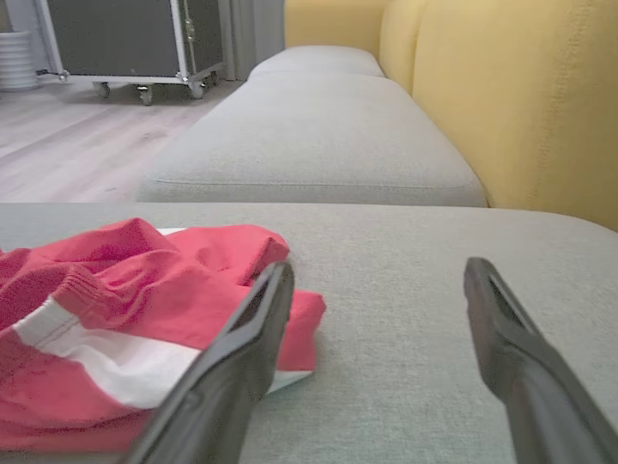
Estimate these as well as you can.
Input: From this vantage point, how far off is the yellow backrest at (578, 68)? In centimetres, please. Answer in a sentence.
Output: The range from the camera to the yellow backrest at (578, 68) is 50 centimetres.
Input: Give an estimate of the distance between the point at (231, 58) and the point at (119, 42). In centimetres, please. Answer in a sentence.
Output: The distance of the point at (231, 58) from the point at (119, 42) is about 119 centimetres.
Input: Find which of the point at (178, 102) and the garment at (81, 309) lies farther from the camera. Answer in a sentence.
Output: Of the two, the point at (178, 102) and the garment at (81, 309), the farther is the point at (178, 102).
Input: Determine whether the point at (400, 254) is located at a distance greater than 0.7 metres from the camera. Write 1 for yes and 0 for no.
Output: 0
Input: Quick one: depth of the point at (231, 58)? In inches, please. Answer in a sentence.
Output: From the viewpoint of this photo, the point at (231, 58) is 141 inches away.
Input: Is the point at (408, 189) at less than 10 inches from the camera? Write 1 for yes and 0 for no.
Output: 0
